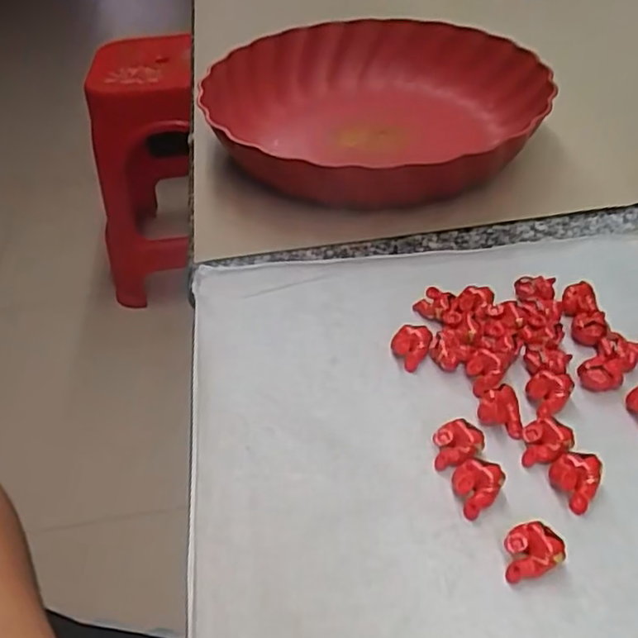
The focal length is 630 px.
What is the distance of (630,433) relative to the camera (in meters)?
0.281

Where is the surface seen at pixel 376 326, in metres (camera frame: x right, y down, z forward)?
(0.031, 0.004, 0.337)

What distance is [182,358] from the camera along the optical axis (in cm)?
161.6

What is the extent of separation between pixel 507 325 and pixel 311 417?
11.2 centimetres

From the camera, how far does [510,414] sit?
0.283m

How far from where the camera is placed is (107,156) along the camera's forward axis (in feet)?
4.282

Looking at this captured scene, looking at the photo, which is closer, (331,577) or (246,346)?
(331,577)

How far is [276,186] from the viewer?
0.413 metres

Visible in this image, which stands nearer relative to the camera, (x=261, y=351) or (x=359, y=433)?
(x=359, y=433)

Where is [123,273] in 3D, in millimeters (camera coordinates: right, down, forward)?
(-486, -114, 1564)

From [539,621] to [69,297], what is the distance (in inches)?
68.03

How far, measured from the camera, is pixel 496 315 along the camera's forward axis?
0.329 meters

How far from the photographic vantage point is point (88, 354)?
174.1cm

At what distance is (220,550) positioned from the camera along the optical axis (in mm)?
245

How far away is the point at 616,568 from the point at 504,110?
1.193 feet

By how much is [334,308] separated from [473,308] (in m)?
0.075

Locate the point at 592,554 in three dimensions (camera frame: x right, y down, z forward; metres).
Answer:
(0.104, 0.090, 0.240)

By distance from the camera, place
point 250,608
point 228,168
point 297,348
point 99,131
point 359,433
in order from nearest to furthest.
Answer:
1. point 250,608
2. point 359,433
3. point 297,348
4. point 228,168
5. point 99,131

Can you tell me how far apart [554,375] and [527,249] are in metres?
0.104

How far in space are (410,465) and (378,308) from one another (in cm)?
10.0

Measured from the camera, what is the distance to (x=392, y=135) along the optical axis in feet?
1.677

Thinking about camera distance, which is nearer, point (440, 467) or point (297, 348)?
point (440, 467)

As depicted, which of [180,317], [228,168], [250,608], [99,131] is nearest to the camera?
[250,608]
